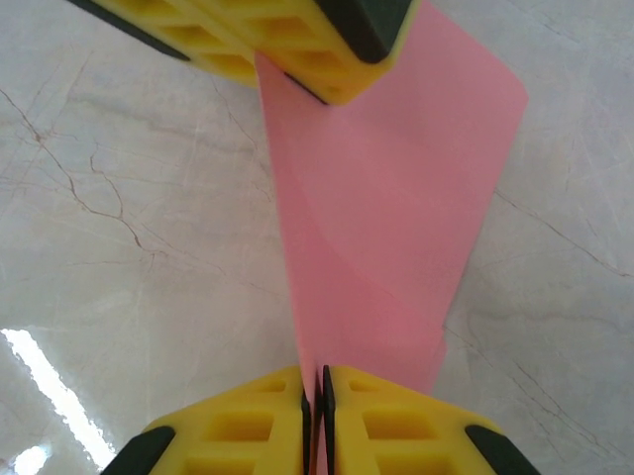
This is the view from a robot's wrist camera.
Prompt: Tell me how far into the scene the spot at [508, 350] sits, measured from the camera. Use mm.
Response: 121

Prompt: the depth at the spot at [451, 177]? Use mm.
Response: 139

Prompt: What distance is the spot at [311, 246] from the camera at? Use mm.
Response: 125

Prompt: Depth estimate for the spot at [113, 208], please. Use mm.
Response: 124

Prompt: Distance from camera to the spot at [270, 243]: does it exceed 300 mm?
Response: no

